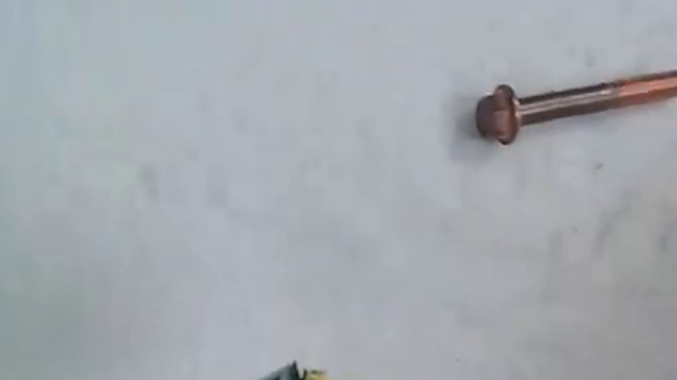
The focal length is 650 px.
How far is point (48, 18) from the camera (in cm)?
24.7
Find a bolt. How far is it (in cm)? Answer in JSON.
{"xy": [580, 99], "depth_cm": 23.1}
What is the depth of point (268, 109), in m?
0.241
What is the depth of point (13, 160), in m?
0.235
